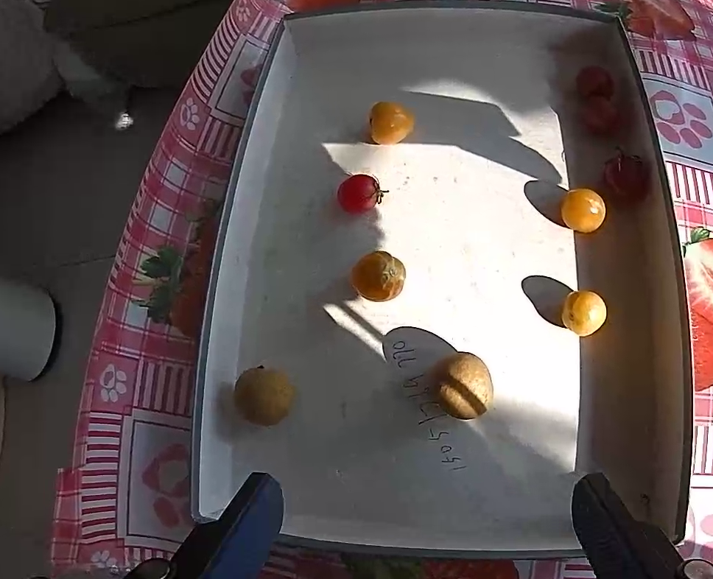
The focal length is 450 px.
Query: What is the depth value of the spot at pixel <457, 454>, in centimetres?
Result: 18.7 centimetres
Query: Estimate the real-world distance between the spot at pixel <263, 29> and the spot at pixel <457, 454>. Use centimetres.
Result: 30.1 centimetres
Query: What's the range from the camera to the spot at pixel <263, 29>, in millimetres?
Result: 285 millimetres
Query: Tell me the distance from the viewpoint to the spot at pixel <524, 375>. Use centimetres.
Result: 19.1 centimetres
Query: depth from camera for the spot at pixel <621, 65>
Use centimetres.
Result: 21.3 centimetres
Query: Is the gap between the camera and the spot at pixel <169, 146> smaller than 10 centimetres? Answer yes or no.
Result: no
